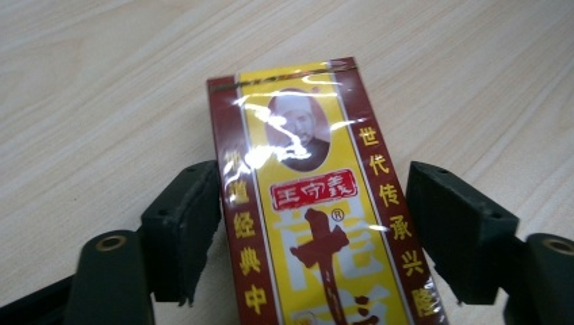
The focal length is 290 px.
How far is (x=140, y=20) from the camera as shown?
152 mm

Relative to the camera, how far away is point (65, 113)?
0.132m

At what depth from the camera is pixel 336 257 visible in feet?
0.297

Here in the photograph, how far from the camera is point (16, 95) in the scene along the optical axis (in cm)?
13.4

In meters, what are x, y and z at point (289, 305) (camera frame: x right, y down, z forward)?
(0.001, 0.042, 0.086)

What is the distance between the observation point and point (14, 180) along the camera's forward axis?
0.393 ft

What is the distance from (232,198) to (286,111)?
39 millimetres

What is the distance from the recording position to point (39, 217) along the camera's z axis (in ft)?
0.377

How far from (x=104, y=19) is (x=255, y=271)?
15.1 cm

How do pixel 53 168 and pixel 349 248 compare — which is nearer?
pixel 349 248

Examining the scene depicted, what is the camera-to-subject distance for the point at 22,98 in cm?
13.4

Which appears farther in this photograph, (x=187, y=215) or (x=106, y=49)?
(x=106, y=49)

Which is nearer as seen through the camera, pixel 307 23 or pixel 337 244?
pixel 337 244

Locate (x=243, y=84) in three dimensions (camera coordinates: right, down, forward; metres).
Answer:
(-0.017, -0.029, 0.110)

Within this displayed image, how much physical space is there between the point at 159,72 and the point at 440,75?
13.8 cm

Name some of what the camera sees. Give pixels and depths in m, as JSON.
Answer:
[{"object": "packet", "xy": [318, 203], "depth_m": 0.096}]

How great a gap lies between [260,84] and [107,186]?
0.076 m

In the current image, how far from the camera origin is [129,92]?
0.136 meters
